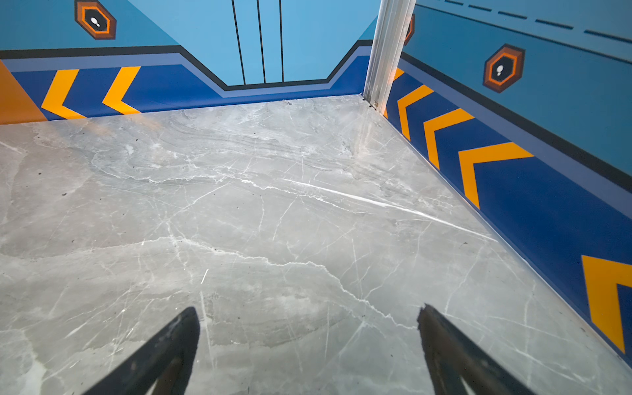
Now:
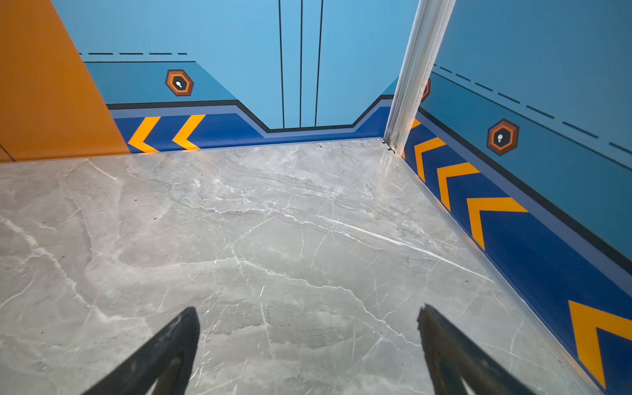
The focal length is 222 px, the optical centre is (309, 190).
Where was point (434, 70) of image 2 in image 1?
[419, 2]
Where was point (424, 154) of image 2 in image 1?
[408, 108]
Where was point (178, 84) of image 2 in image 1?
[94, 22]
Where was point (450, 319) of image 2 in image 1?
[449, 290]
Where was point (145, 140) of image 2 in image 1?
[64, 103]
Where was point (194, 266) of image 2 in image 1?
[111, 251]
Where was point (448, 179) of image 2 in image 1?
[437, 132]
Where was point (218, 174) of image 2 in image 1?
[159, 139]
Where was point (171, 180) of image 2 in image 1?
[94, 147]
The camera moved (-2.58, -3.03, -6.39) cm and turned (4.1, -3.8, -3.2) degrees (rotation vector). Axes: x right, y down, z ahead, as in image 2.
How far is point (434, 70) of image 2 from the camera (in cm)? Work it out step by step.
Same point in image 1: (419, 2)
Lens distortion: small, but non-square pixels can throw off triangulation
Depth by eye ≈ 41.9 cm
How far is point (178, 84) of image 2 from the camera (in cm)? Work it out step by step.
Same point in image 1: (94, 22)
Lens distortion: small, but non-square pixels can throw off triangulation
Depth by eye ≈ 40.4 cm
